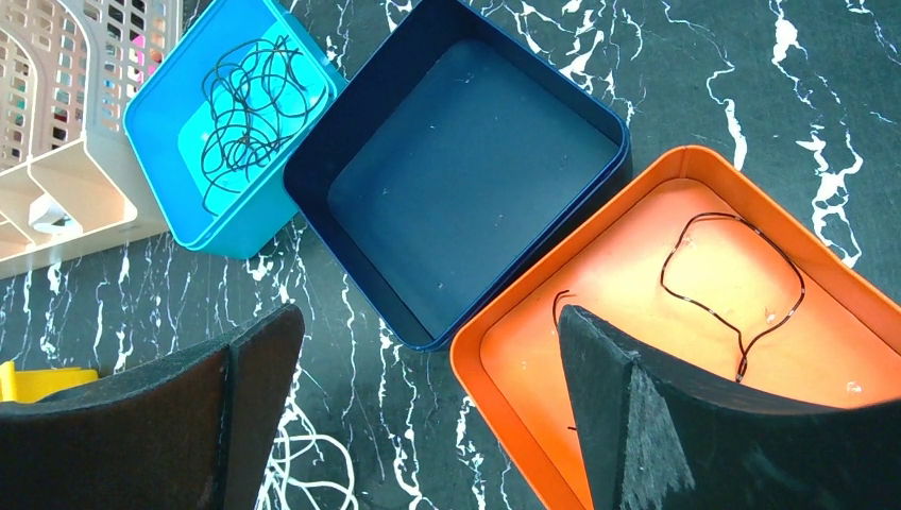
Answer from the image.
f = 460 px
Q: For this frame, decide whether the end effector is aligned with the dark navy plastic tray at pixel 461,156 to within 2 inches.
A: no
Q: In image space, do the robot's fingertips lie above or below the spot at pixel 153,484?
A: above
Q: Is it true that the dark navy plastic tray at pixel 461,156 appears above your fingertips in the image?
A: yes
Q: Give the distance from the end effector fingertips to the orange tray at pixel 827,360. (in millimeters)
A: roughly 232 millimeters
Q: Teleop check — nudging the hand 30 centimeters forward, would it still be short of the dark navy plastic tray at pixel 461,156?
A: no
